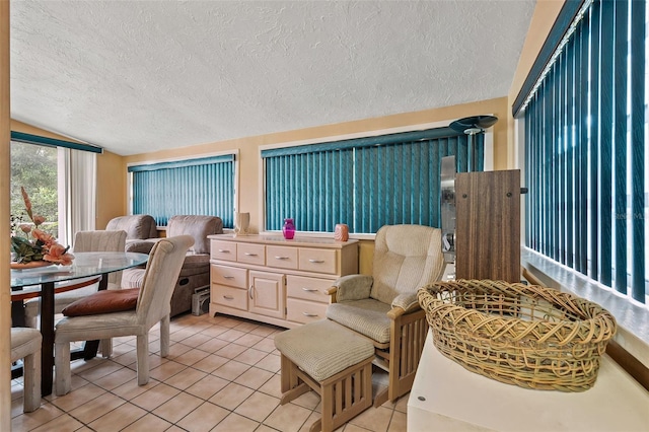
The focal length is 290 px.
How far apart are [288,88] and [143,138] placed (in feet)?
8.88

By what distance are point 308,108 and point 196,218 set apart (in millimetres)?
2165

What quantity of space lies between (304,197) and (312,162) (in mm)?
407

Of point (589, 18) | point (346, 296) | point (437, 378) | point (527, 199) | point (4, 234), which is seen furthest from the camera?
point (346, 296)

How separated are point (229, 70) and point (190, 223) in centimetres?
220

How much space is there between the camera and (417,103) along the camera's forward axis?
2.60m

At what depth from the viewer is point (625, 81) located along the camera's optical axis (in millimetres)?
824

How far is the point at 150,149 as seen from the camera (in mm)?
4516

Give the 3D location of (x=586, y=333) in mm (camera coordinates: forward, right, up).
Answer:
(525, 477, -213)

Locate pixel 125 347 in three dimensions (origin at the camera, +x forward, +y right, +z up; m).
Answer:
(2.53, -1.75, -1.15)

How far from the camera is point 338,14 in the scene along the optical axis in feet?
5.75

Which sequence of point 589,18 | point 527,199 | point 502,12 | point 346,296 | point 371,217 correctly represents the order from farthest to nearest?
point 371,217 → point 346,296 → point 527,199 → point 502,12 → point 589,18

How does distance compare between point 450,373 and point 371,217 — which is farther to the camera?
point 371,217

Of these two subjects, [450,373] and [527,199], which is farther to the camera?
[527,199]

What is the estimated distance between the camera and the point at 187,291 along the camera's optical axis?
129 inches

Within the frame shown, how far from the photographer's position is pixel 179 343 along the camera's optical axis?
2592 mm

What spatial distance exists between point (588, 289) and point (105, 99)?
13.6ft

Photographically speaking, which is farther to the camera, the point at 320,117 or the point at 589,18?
the point at 320,117

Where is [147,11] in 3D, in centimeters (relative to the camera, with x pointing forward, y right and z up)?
(188, -115, 133)

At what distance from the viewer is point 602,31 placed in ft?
3.11

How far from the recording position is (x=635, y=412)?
47 centimetres

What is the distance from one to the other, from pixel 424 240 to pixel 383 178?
2.75 feet

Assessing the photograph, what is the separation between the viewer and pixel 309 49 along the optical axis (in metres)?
2.06
